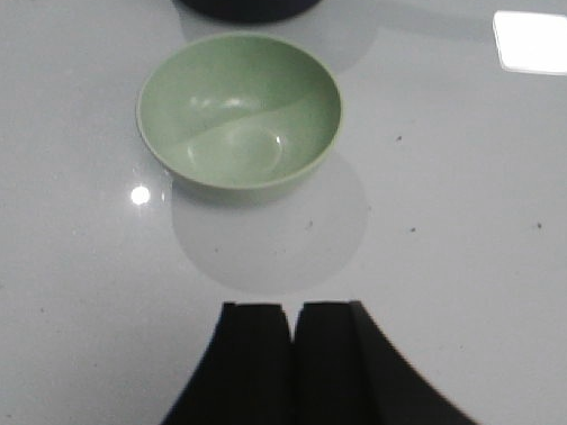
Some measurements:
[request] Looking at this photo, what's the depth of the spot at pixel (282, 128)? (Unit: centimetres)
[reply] 42.6 cm.
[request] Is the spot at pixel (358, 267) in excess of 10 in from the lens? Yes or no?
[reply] Yes.
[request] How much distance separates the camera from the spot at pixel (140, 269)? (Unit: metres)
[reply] 0.360 m.
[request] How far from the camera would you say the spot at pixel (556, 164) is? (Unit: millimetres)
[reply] 419 mm.
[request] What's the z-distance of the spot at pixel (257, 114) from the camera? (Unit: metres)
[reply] 0.434 m.
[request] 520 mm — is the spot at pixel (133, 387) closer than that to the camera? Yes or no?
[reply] Yes.
